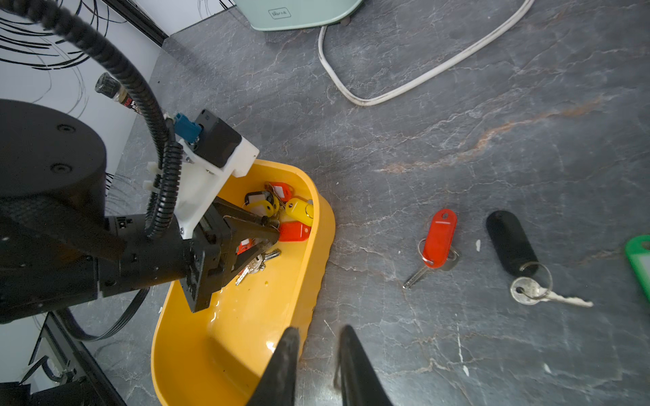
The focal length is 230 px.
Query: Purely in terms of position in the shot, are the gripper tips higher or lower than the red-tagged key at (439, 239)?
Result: lower
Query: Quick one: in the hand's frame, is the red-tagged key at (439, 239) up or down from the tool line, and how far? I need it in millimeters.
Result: down 23 millimeters
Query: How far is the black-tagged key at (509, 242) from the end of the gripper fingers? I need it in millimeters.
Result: 167 millimeters
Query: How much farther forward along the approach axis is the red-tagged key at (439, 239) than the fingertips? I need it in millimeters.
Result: 95 millimeters
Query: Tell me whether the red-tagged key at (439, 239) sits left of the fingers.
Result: no
